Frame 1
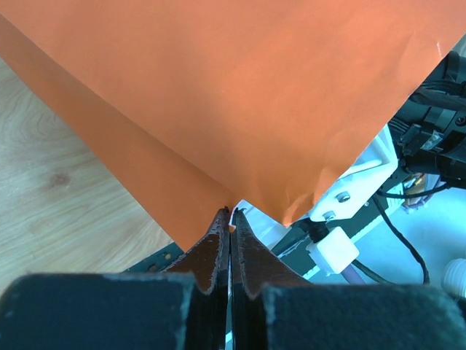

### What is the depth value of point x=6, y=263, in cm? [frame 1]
28.2 cm

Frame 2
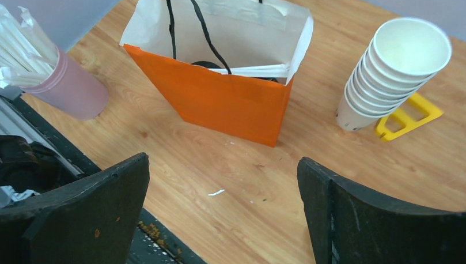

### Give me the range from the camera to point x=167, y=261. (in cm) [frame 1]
37.3 cm

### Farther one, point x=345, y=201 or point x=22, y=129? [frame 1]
Point x=22, y=129

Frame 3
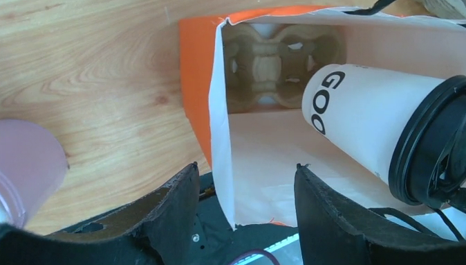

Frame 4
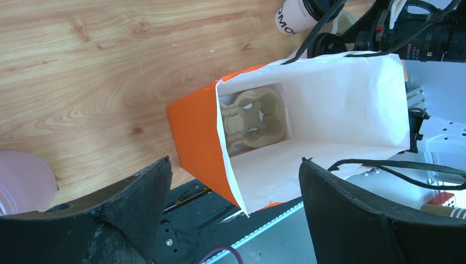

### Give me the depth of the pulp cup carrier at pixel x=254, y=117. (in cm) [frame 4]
44.4 cm

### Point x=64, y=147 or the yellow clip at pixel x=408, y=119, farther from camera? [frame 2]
Point x=64, y=147

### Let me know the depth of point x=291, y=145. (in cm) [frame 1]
11.8 cm

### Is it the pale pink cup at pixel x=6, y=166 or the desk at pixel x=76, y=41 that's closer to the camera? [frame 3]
The pale pink cup

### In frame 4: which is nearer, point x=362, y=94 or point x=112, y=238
Point x=112, y=238

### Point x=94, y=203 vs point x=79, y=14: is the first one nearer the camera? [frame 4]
Yes

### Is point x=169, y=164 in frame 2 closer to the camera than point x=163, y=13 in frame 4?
No

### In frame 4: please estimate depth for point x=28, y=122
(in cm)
33.1 cm

